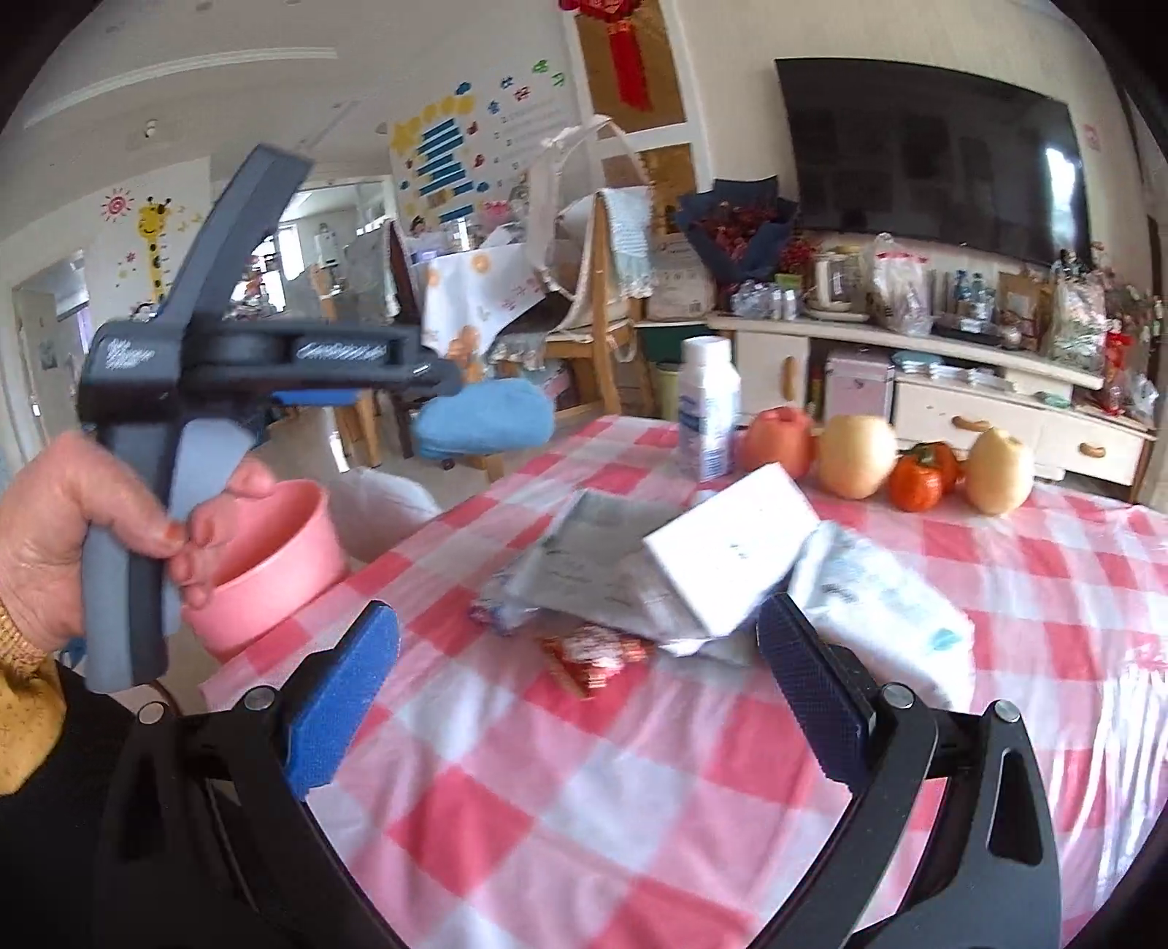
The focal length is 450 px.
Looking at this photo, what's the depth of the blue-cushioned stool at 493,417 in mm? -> 799 mm.
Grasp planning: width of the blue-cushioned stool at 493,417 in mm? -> 137 mm.
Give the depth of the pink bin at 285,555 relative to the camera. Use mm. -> 301 mm.
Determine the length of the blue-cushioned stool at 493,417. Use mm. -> 266 mm.
